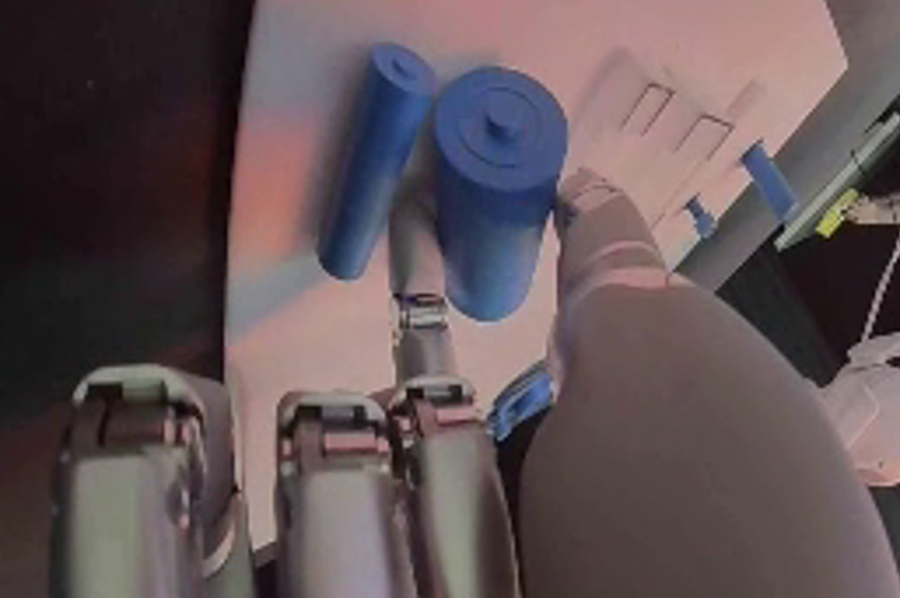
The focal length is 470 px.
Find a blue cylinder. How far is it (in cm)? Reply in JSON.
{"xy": [397, 92], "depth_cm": 8.6}
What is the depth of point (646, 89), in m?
0.14
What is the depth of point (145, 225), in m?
0.09
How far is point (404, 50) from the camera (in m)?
0.09
